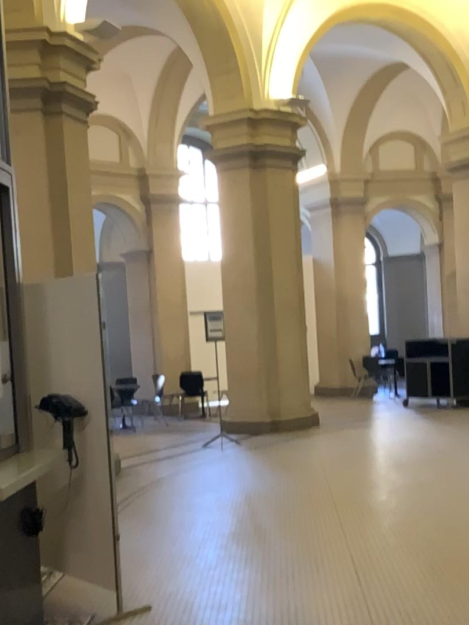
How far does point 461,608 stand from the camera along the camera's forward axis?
483 cm

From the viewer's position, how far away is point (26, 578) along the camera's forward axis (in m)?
4.72

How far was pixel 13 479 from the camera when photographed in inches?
165

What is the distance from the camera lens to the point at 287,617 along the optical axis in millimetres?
4876
